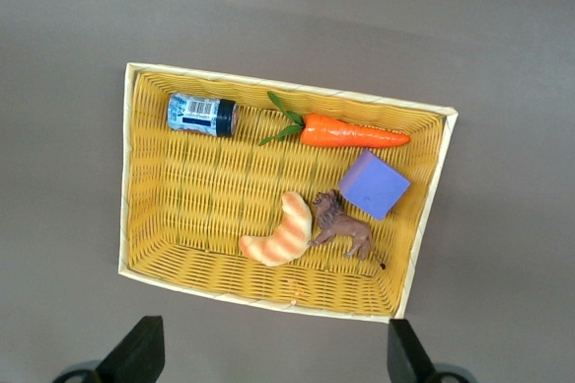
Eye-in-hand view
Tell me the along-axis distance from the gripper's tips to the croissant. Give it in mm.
349 millimetres or so.
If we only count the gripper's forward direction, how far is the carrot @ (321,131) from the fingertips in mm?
Still 327 millimetres.
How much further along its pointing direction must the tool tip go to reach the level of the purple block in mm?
Close to 311 millimetres.
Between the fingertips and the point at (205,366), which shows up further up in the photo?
The fingertips are further up in the photo.
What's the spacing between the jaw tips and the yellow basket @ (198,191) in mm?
Around 400 millimetres to the yellow basket.
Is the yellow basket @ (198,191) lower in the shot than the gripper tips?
No.
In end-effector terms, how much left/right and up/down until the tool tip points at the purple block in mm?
Shift 96 millimetres to the right and 29 millimetres up.
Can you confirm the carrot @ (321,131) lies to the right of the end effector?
Yes
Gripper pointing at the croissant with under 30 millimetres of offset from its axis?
No
